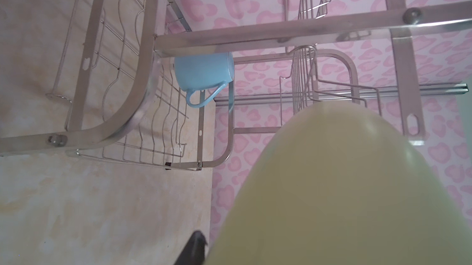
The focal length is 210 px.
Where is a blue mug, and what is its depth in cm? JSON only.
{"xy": [202, 72], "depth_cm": 40.3}
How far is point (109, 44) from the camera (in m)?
0.319
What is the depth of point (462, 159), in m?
0.751
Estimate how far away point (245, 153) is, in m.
0.886
